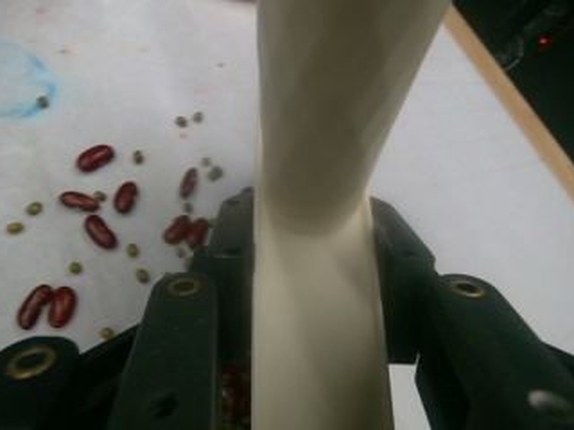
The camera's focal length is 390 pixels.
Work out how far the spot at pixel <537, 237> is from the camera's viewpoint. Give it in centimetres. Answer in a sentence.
The camera sees the spot at pixel <537, 237> at a depth of 29.1 cm.
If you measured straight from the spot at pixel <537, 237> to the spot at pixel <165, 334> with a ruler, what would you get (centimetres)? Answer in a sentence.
The segment joining the spot at pixel <537, 237> and the spot at pixel <165, 334> has a length of 30.7 cm.
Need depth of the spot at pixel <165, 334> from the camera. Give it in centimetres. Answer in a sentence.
The image puts the spot at pixel <165, 334> at a depth of 6.0 cm.
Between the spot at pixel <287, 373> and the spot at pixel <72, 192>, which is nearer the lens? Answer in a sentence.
Between the spot at pixel <72, 192> and the spot at pixel <287, 373>, the one more in the foreground is the spot at pixel <287, 373>.
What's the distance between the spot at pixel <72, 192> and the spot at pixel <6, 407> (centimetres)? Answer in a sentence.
The direct distance between the spot at pixel <72, 192> and the spot at pixel <6, 407> works out to 12.4 cm.
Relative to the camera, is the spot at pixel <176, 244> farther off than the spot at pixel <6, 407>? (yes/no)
Yes.
